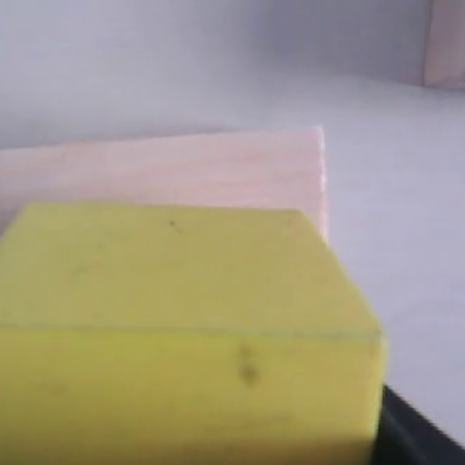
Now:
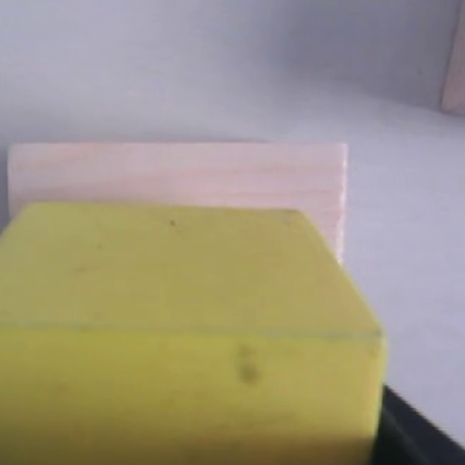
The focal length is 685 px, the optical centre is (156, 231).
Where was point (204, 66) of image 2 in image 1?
[181, 60]
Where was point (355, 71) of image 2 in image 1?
[333, 53]
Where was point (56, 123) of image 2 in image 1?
[38, 128]
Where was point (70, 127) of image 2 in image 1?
[52, 131]
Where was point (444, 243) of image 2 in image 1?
[437, 219]
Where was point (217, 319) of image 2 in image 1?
moved
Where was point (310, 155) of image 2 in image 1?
[286, 140]
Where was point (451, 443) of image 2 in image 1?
on the gripper
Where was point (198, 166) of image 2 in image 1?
[175, 160]
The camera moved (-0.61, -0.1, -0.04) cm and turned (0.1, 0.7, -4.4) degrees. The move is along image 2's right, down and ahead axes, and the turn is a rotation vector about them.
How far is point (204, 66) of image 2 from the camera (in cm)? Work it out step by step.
Same point in image 1: (181, 60)
Lens distortion: small
Without the rotation = (181, 60) rotated by (-0.1, -0.7, 4.4) degrees = (186, 63)
Shift in x = 186 - 204 = -18 px
Pixels from centre = 186 - 156 = 30 px
Depth = (focal length * move right - pixels from centre * move ahead) / shift = (685 * (-0.61) - 30 * (-0.04)) / (-18) = (-417.85 - (-1.2)) / (-18) = -416.65 / (-18) = 23.1 cm
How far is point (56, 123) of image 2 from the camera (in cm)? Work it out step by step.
Same point in image 1: (38, 128)
Lens distortion: small
Without the rotation = (38, 128) rotated by (-0.1, -0.7, 4.4) degrees = (38, 120)
Shift in x = 38 - 56 = -18 px
Pixels from centre = 38 - 156 = -118 px
Depth = (focal length * move right - pixels from centre * move ahead) / shift = (685 * (-0.61) - (-118) * (-0.04)) / (-18) = (-417.85 - 4.72) / (-18) = -422.57 / (-18) = 23.5 cm
